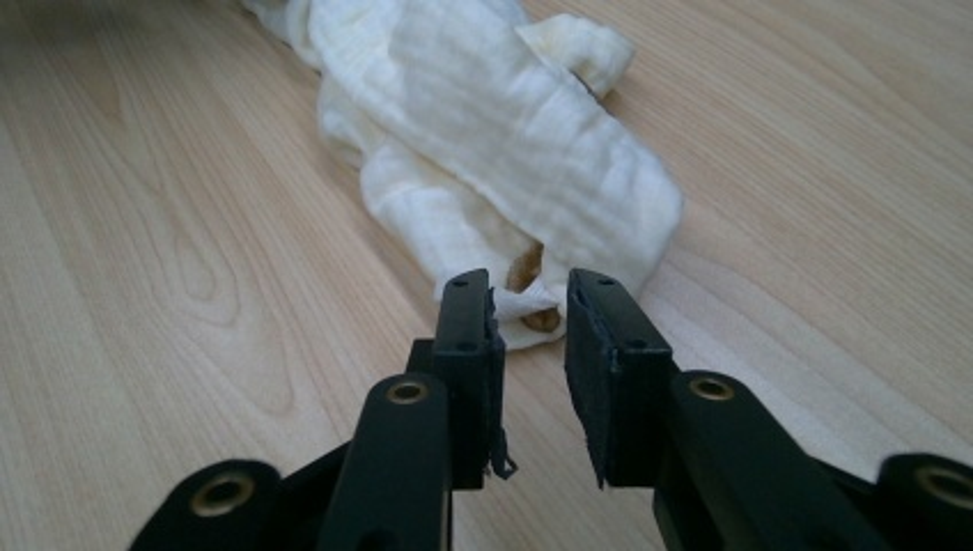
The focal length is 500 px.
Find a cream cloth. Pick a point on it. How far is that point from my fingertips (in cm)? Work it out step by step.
Where the fingertips would meet: at (525, 304), depth ≈ 11.2 cm
Cream cloth: at (506, 168), depth ≈ 14.2 cm
Forward = object depth − fingertip depth = 14.2 − 11.2 = 3.0 cm
Right of the fingertips ≈ -0.3 cm
Down from the fingertips ≈ -3.7 cm
Straight-line distance = √(forward² + right² + down²) = √(3.0² + (-0.3)² + (-3.7)²) = 4.8 cm
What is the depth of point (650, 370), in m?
0.071
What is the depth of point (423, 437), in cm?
5.9
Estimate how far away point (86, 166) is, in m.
0.192
